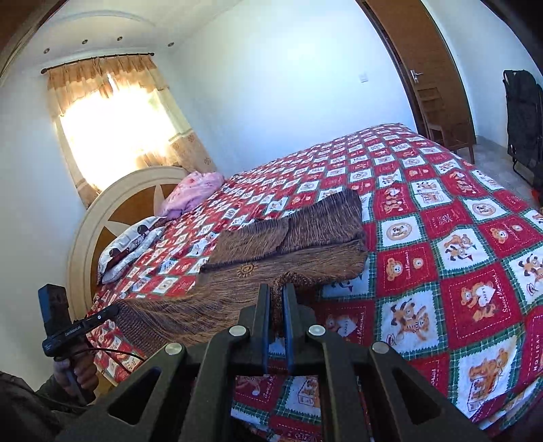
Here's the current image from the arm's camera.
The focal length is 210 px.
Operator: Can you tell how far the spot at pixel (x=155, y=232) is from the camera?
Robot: 1178mm
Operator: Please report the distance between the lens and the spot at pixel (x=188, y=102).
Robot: 2413mm
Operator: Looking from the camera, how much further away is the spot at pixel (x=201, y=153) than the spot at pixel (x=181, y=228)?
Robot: 1095mm
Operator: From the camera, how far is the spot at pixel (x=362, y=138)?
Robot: 1012mm
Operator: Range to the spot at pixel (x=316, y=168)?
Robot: 896mm
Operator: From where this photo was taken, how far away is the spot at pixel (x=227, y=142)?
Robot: 2677mm
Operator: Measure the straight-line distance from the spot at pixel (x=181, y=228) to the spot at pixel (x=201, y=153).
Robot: 1455mm
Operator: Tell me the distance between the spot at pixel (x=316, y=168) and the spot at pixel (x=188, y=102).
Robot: 2647mm
